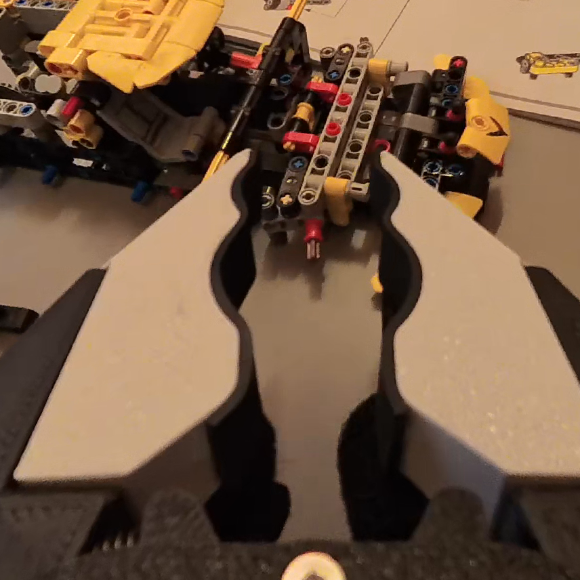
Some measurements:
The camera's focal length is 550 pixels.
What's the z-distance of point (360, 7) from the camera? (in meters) about 0.270 m
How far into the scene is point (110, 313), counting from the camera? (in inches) about 3.5 in
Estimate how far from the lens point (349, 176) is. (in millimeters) about 203 mm
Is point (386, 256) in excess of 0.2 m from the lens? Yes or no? no
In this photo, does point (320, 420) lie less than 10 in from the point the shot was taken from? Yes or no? yes
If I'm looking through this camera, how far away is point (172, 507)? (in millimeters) about 64 mm
